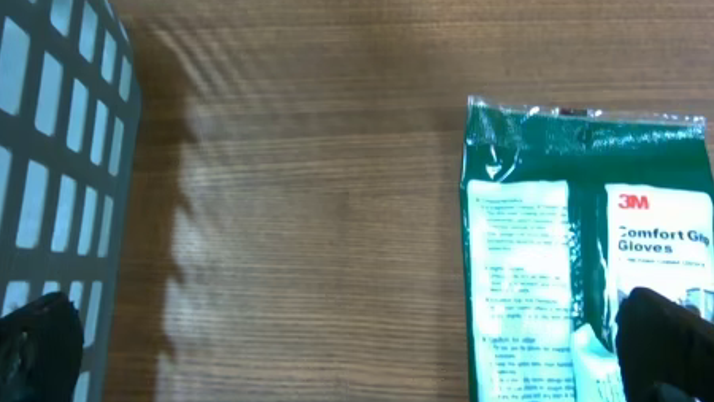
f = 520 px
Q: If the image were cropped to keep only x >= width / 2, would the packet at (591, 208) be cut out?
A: No.
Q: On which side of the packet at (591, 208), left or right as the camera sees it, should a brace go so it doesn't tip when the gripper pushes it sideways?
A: Right.
